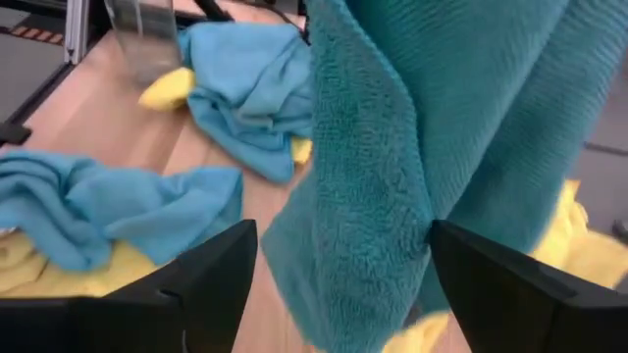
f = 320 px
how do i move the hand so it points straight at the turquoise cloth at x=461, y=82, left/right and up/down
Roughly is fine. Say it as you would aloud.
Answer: Right by thirty-four millimetres; up by forty-nine millimetres
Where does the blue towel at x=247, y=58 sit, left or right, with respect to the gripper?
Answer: Left
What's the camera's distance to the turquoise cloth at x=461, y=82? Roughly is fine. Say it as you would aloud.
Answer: Ninety-six millimetres
